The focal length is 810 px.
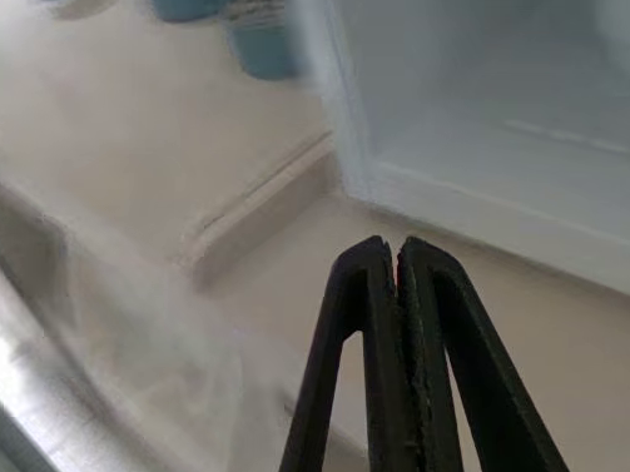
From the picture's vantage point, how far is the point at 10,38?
0.993 meters

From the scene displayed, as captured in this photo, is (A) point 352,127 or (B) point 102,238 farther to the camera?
(B) point 102,238

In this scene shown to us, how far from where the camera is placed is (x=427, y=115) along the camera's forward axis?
20.48 inches

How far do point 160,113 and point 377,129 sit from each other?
0.992ft

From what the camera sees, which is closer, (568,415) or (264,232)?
(568,415)

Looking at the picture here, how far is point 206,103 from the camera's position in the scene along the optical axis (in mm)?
736

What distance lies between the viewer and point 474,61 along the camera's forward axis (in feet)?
1.782

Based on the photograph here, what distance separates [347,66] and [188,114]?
289 millimetres

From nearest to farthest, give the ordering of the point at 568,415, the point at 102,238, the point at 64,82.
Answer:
the point at 568,415 < the point at 102,238 < the point at 64,82

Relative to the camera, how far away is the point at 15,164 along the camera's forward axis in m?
0.753

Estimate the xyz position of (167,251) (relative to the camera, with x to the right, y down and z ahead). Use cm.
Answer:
(-10.5, 1.1, 58.2)

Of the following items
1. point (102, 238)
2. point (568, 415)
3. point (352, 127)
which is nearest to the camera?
point (568, 415)

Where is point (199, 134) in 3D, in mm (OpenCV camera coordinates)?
(-97, -85, 698)

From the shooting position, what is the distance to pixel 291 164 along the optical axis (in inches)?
22.61

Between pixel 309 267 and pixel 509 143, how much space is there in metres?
0.145

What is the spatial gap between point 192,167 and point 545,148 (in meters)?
0.303

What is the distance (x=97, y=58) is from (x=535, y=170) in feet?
1.863

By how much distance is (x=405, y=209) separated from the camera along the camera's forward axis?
50.3 centimetres

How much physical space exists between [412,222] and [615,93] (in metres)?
0.142

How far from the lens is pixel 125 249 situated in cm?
60.3

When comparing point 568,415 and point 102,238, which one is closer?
point 568,415

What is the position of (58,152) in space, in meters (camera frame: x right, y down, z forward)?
(-0.232, -0.075, 0.748)

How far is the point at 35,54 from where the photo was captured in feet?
3.076
